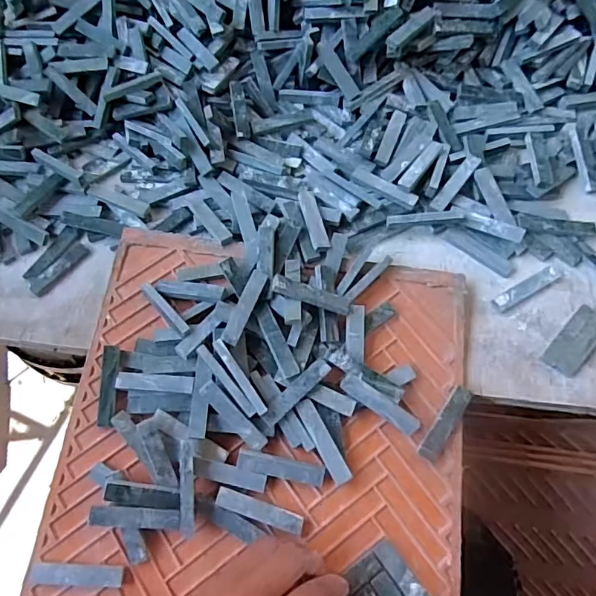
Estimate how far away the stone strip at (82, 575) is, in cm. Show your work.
Edges: (28, 575), (124, 578)
Physical size ≈ 6.7 cm
Size in pixels = √((124 − 28)² + (578 − 575)²) = 96 px
Focal length ≈ 500 px
Depth = focal length × physical size ÷ size in pixels = 500 × 6.7 ÷ 96 = 34.9 cm
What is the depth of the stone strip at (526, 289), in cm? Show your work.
Edges: (494, 309), (558, 269)
Physical size ≈ 6.0 cm
Size in pixels = √((558 − 494)² + (309 − 269)²) = 75 px
Depth = focal length × physical size ÷ size in pixels = 500 × 6.0 ÷ 75 = 40.0 cm
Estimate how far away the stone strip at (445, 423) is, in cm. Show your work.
Edges: (466, 388), (426, 459)
Physical size ≈ 6.0 cm
Size in pixels = √((466 − 426)² + (459 − 388)²) = 81 px
Depth = focal length × physical size ÷ size in pixels = 500 × 6.0 ÷ 81 = 37.0 cm
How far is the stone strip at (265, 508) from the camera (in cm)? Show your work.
Edges: (216, 495), (303, 528)
Physical size ≈ 6.7 cm
Size in pixels = √((303 − 216)² + (528 − 495)²) = 93 px
Depth = focal length × physical size ÷ size in pixels = 500 × 6.7 ÷ 93 = 36.0 cm
